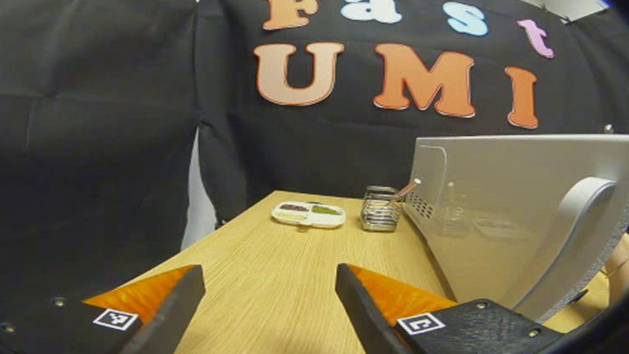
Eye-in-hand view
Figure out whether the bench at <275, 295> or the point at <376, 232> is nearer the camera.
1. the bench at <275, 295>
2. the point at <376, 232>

1

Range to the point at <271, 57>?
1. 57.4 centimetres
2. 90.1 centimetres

2

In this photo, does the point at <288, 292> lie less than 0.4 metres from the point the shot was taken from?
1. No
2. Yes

2

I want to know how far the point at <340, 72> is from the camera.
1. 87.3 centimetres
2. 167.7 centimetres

1

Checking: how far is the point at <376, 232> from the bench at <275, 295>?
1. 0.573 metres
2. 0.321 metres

2

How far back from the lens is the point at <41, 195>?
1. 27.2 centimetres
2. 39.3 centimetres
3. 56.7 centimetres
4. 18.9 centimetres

2

